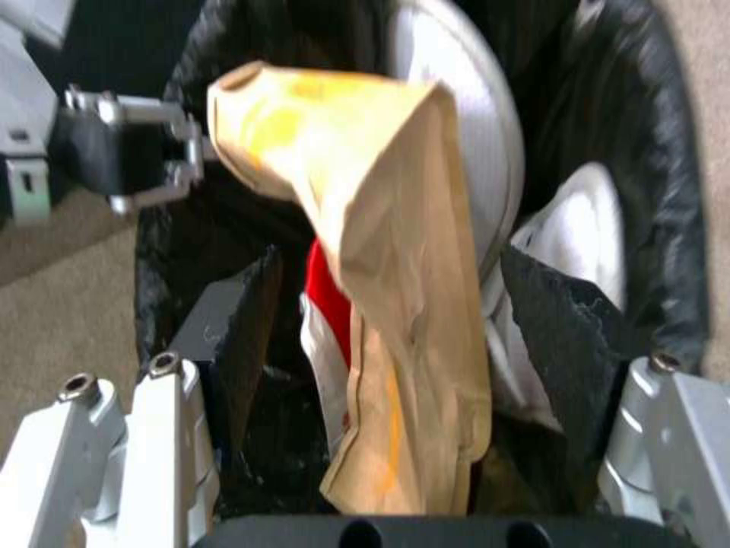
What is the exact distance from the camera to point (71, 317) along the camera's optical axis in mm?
615

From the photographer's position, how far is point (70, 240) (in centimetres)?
66.1

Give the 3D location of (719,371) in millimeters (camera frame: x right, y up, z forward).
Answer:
(452, -98, 468)

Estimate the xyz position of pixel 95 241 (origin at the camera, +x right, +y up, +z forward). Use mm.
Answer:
(-486, 37, 658)

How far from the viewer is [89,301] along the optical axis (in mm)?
623

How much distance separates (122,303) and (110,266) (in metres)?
0.06

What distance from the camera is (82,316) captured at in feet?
2.01

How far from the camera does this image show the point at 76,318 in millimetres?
613

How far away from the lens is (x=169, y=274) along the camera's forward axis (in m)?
0.23

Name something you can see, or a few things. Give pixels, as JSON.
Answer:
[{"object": "red-white wrapper", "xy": [323, 304]}]

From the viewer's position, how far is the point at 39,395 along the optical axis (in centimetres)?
57.0

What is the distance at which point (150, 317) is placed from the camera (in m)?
0.21
